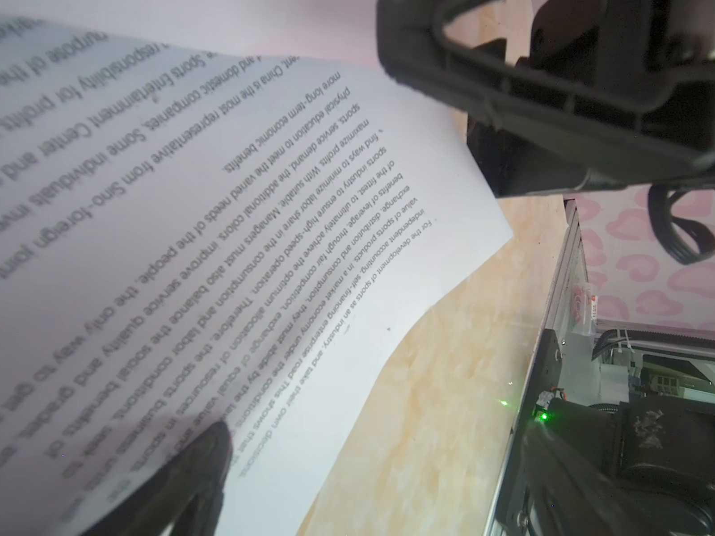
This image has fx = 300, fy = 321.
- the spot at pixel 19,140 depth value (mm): 68
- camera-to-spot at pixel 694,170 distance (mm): 64
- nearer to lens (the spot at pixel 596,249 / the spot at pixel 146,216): spot at pixel 146,216
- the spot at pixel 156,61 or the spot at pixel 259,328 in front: spot at pixel 156,61
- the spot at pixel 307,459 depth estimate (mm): 123
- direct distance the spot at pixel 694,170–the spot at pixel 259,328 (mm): 124
